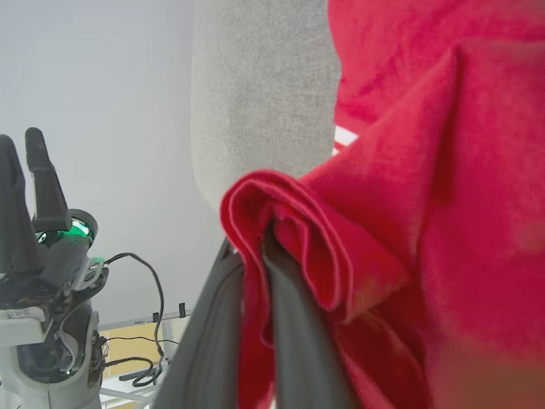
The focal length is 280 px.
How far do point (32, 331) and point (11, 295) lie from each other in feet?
0.089

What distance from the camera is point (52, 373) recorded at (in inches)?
8.10

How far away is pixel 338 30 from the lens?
5.30 inches

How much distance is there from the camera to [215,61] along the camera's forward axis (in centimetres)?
29.8

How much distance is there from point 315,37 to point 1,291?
0.808 ft

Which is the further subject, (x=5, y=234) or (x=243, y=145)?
(x=243, y=145)

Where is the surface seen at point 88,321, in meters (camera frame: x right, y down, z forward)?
(-0.159, 0.101, 0.226)

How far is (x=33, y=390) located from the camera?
207mm

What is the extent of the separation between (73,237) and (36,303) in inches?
3.34

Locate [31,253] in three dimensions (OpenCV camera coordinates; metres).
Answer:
(-0.158, 0.032, 0.168)

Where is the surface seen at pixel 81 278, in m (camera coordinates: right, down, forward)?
(-0.151, 0.059, 0.208)

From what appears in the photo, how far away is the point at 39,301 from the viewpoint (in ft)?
0.556

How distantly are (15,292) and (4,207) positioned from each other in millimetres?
56

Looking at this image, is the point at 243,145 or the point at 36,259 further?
the point at 243,145

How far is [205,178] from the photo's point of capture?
36.7 cm

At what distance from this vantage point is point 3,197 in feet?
0.518

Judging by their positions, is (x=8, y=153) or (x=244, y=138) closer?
(x=8, y=153)

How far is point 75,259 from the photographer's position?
0.693 feet

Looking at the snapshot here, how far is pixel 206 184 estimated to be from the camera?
36.4cm

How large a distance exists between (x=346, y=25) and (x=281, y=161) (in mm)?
89

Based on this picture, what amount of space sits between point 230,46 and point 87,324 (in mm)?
282
